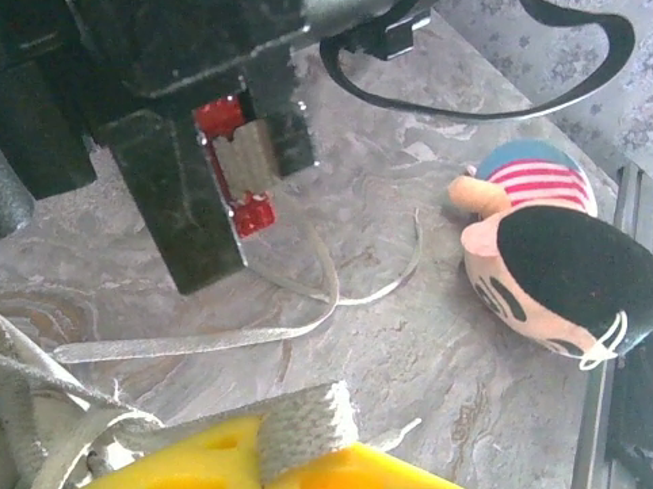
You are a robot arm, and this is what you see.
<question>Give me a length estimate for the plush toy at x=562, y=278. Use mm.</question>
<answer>160</answer>
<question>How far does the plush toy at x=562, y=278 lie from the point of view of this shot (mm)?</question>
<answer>310</answer>
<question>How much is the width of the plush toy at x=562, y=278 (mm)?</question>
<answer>84</answer>
